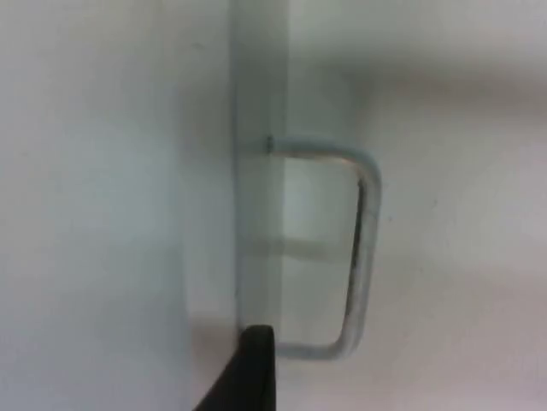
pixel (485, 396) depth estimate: 0.180 m.
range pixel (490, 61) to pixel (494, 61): 0.001 m.
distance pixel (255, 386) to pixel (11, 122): 0.156 m.
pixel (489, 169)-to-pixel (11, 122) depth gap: 0.042 m.
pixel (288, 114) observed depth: 0.163 m.
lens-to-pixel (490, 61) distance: 0.144 m.
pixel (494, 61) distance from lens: 0.143 m.
